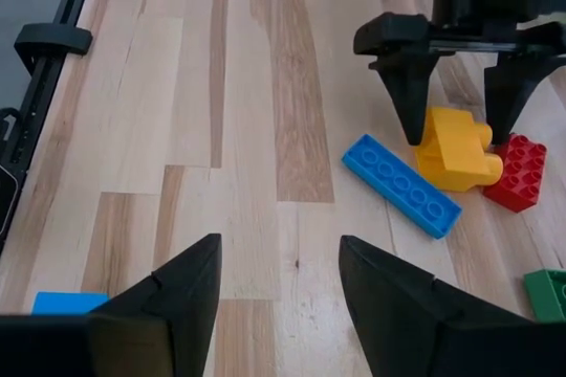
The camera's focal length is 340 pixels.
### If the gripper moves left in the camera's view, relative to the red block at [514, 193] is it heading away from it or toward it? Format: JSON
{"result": "away from it"}

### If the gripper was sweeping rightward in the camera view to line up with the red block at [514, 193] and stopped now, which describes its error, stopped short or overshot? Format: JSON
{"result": "stopped short"}

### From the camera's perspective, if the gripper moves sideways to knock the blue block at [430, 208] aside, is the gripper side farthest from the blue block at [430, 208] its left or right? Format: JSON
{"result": "left"}

